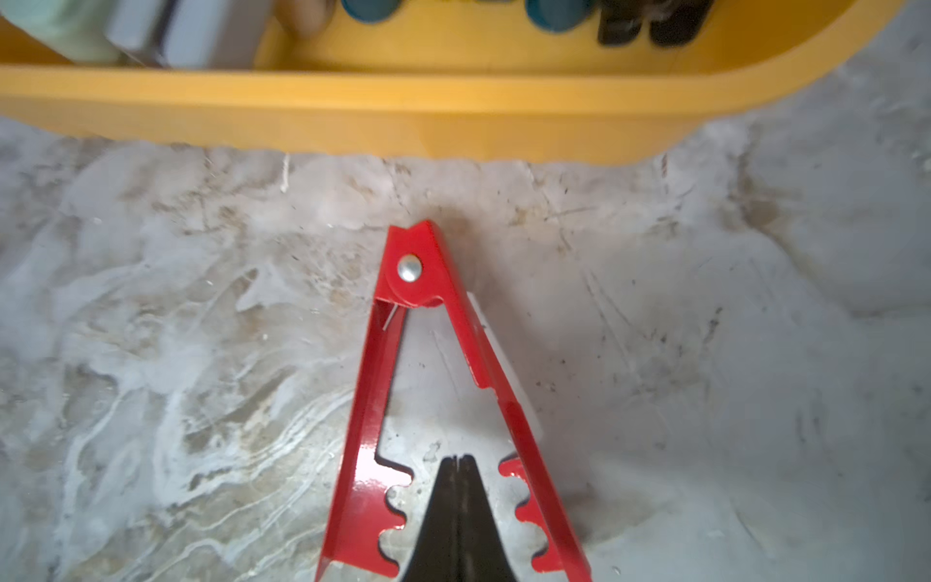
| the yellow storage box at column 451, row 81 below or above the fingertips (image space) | Above. |
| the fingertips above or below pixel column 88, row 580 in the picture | Above. |
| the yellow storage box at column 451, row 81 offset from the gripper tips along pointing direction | 30 mm. |
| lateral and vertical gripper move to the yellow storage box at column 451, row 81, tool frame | 3 mm to the left, 95 mm up. |
